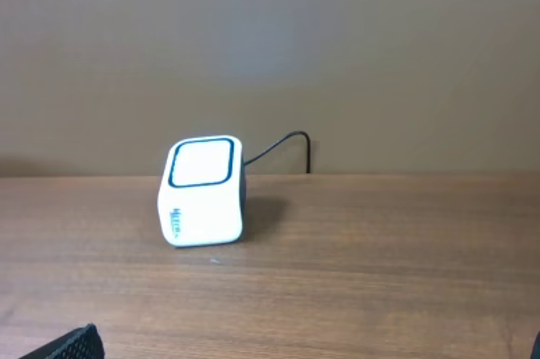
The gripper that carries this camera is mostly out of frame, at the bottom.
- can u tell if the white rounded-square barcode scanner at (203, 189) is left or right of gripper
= left
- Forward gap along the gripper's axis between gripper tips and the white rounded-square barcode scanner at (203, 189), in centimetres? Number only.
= 36.7
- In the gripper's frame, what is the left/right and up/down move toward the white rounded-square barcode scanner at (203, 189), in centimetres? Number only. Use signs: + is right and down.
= [-12.5, 13.0]
